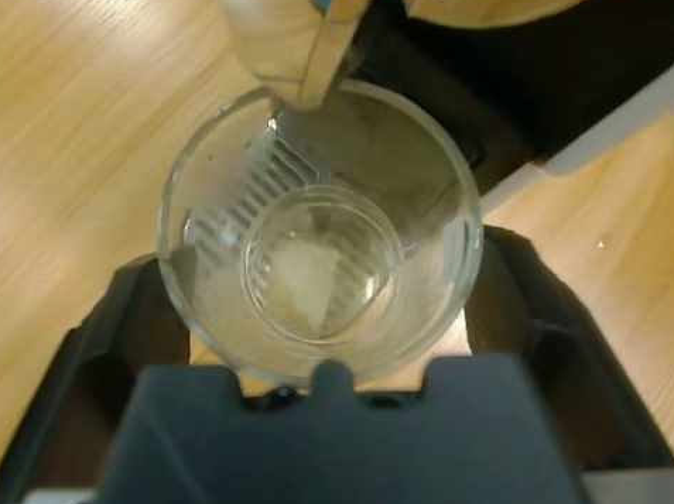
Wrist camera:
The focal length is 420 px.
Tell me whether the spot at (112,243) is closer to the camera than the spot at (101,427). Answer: No.
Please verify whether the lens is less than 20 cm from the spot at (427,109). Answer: Yes.
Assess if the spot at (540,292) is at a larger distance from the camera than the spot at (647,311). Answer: No.
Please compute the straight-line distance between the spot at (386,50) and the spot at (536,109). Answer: Approx. 3.1 cm.
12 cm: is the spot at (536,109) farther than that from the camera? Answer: No.
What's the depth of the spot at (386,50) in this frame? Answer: Approx. 8.8 cm.
